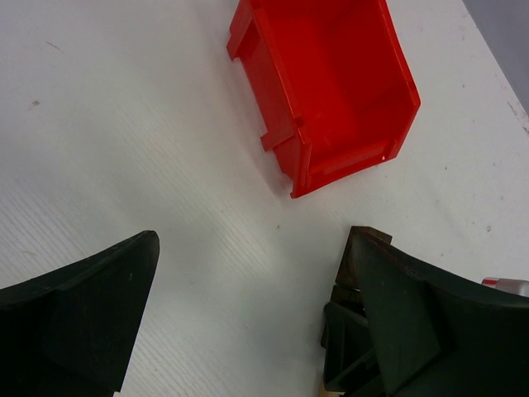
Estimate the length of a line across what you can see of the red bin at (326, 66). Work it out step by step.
Actual size: about 12.9 cm
Edge pixels: (258, 102), (401, 50)
Size in pixels = sqrt((401 - 258)^2 + (102 - 50)^2) = 152 px
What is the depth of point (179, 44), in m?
0.285
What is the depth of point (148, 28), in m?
0.276
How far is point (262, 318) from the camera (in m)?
0.293
